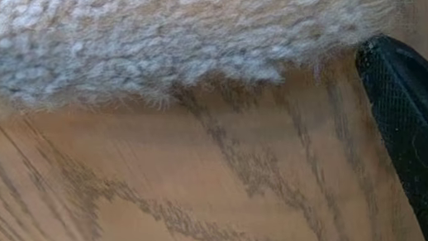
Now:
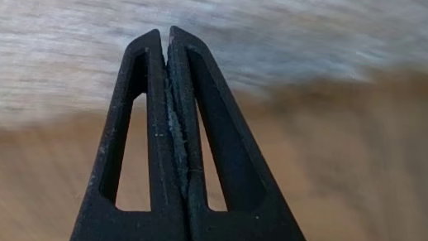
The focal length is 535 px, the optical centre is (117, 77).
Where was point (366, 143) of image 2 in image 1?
[307, 145]
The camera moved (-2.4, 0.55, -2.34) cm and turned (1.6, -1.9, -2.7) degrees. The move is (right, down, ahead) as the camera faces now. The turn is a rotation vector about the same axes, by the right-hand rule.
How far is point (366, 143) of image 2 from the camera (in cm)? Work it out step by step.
Match in image 1: (307, 145)
Lens distortion: small
With the camera's turn undone = (307, 145) rotated by (-1.6, 1.9, 2.7) degrees = (324, 171)
Parallax in x = 324 - 366 = -42 px
Pixels from centre = 324 - 117 = 207 px
Depth = (focal length * move right - pixels from centre * move ahead) / parallax = (535 * (-2.4) - 207 * (-2.34)) / (-42) = (-1284 - (-484.38)) / (-42) = -799.62 / (-42) = 19.0 cm
